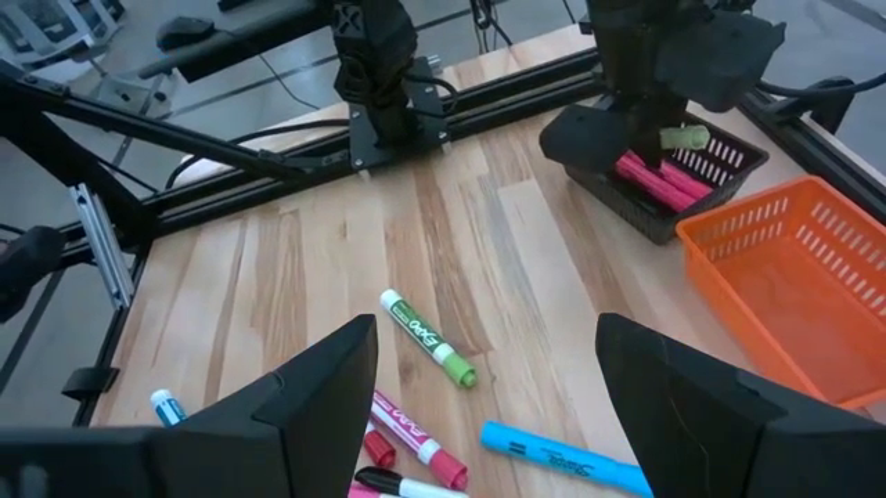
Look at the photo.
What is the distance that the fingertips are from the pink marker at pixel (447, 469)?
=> approximately 246 millimeters
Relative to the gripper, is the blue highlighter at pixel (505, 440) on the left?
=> no
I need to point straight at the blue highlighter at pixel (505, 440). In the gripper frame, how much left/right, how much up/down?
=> right by 32 millimeters, down by 180 millimeters
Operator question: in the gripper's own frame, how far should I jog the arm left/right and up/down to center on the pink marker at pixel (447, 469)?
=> left by 8 millimeters, down by 199 millimeters
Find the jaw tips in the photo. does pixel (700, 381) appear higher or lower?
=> lower
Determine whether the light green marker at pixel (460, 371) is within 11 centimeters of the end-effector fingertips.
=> no
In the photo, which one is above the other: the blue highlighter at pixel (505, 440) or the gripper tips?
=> the gripper tips
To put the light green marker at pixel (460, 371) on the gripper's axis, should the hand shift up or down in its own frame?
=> down
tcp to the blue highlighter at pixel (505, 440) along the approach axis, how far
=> approximately 152 millimeters
